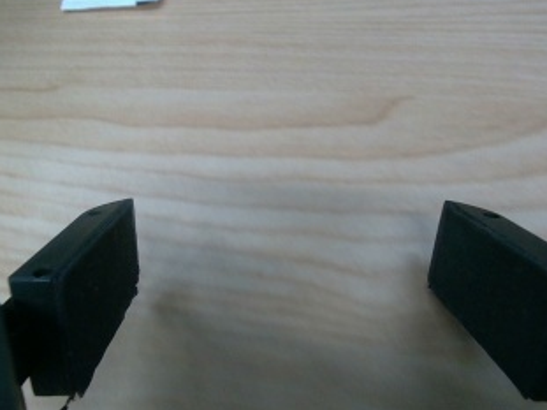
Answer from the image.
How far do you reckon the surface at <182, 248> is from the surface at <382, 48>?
Around 107 mm.
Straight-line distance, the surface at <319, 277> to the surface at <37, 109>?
Around 126 mm.
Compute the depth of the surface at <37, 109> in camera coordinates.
Around 144 mm.
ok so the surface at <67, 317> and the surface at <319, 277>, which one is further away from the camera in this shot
The surface at <319, 277>.
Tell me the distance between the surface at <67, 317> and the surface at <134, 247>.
Around 30 mm.
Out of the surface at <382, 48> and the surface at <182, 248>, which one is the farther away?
The surface at <382, 48>.
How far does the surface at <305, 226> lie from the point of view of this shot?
Around 115 mm.
